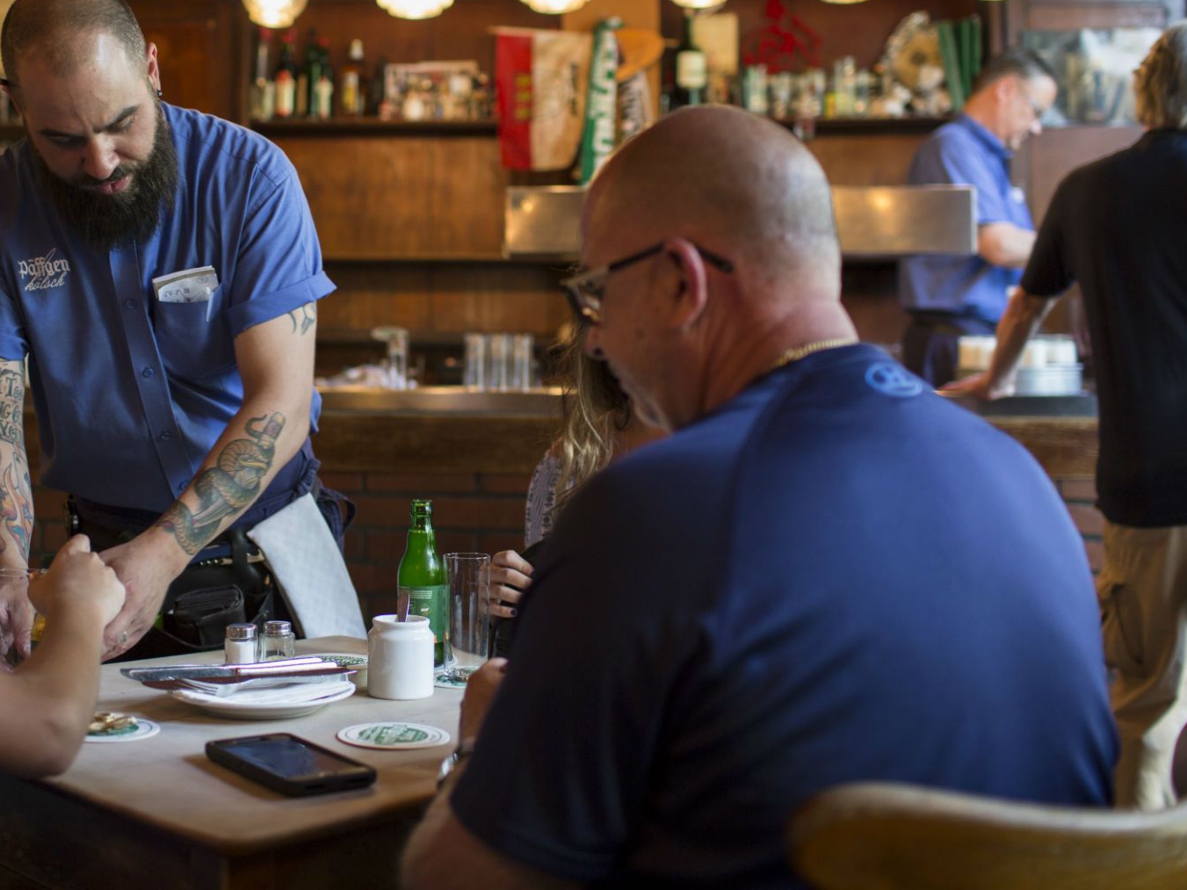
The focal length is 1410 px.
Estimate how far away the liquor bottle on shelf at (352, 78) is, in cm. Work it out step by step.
Edge pixels: (355, 39), (352, 117)
Real size: about 36.3 cm
Size in pixels = sqrt((355 - 352)^2 + (117 - 39)^2) = 78 px
Distance = focal length * real size / size in pixels = 1410 * 36.3 / 78 = 656.2 cm
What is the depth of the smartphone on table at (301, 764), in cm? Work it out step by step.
Edge pixels: (205, 746), (376, 778)
Real size: about 17.7 cm
Size in pixels = sqrt((376 - 205)^2 + (778 - 746)^2) = 174 px
Distance = focal length * real size / size in pixels = 1410 * 17.7 / 174 = 143.4 cm
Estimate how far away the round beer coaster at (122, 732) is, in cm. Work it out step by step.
Edge pixels: (84, 738), (159, 725)
Real size: about 8.6 cm
Size in pixels = sqrt((159 - 84)^2 + (738 - 725)^2) = 76 px
Distance = focal length * real size / size in pixels = 1410 * 8.6 / 76 = 159.6 cm
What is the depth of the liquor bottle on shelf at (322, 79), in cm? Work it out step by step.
Edge pixels: (321, 39), (321, 120)
Real size: about 37.4 cm
Size in pixels = 120 - 39 = 81 px
Distance = focal length * real size / size in pixels = 1410 * 37.4 / 81 = 651.0 cm
